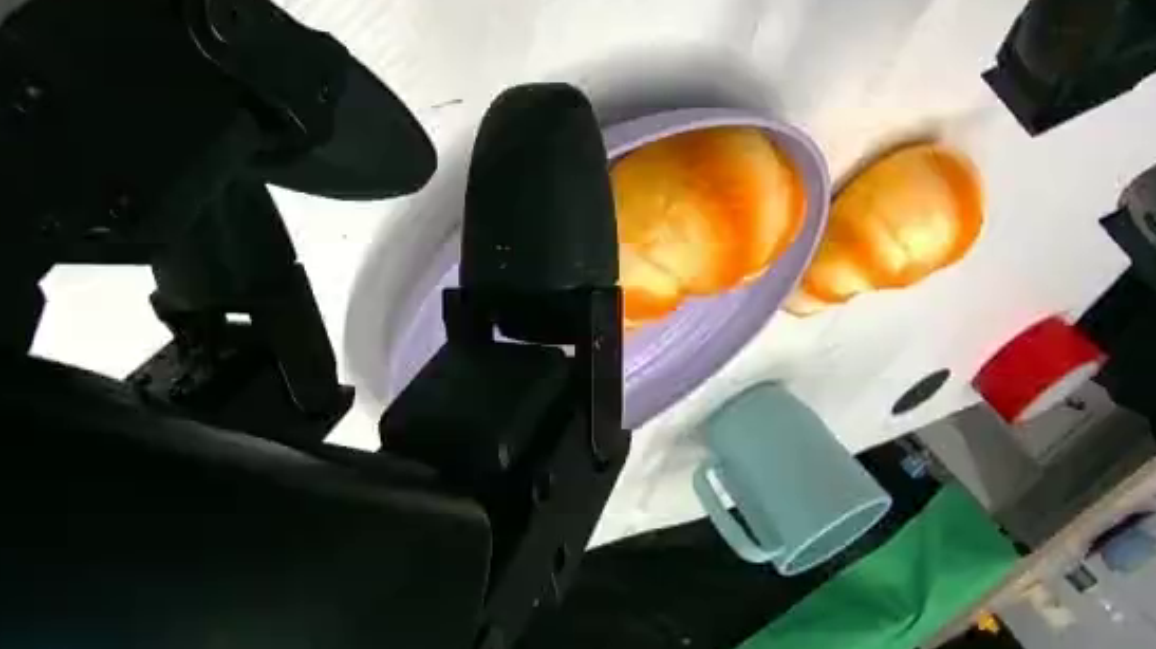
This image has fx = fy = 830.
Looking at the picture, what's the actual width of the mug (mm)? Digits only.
112

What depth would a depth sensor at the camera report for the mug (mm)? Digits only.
470

